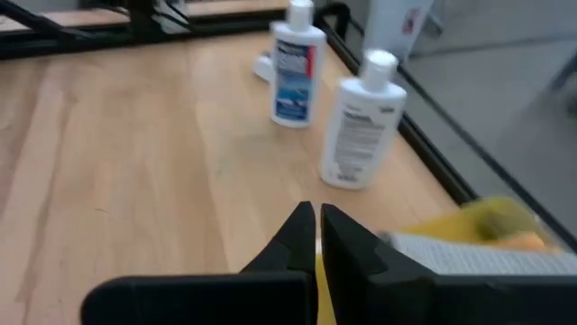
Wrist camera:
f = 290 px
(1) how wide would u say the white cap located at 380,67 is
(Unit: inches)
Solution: about 1.0 in
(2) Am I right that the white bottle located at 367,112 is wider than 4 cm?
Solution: yes
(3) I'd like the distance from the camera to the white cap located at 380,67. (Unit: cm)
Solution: about 25.8 cm
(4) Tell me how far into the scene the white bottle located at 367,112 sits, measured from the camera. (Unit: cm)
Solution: about 29.3 cm
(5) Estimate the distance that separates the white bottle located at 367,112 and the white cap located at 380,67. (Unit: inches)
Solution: about 1.9 in
